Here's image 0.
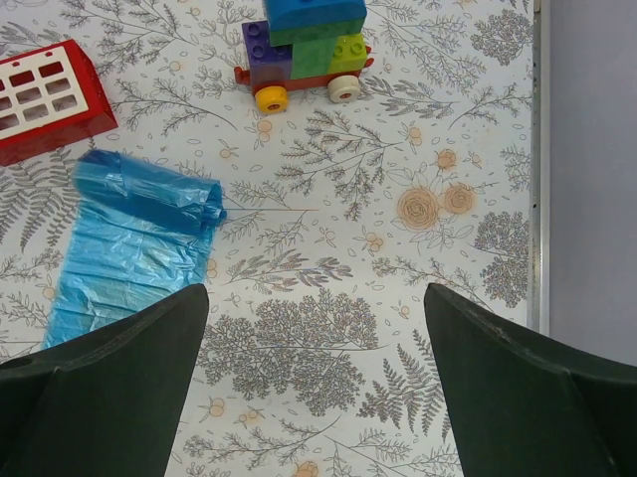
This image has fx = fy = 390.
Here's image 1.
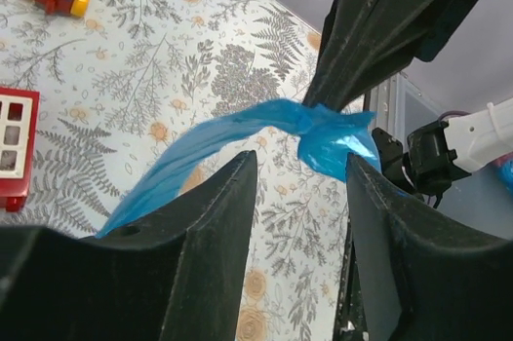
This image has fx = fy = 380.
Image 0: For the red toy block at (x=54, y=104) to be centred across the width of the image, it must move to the right.
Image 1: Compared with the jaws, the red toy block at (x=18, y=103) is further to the left in the image.
